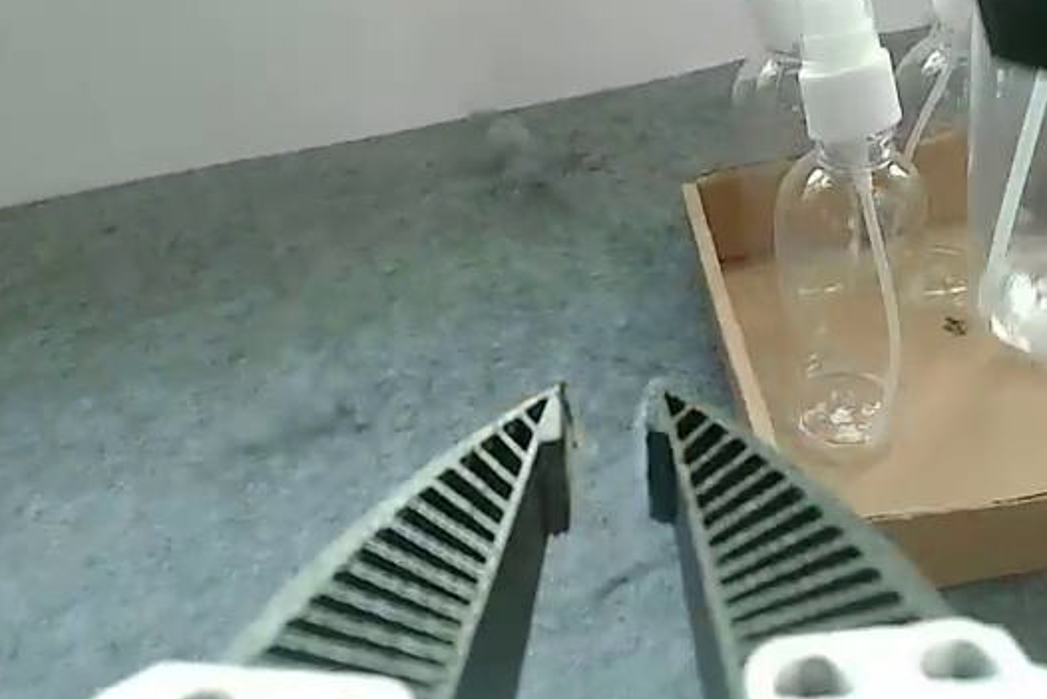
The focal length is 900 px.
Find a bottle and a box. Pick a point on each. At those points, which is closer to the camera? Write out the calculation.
Bottle: at (848, 222), depth ~ 23.2 cm
Box: at (1022, 470), depth ~ 26.3 cm
Depths: 23.2 < 26.3
Closer to the camera: bottle
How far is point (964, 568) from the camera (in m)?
0.235
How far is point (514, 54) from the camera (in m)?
0.454
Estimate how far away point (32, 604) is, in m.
0.280
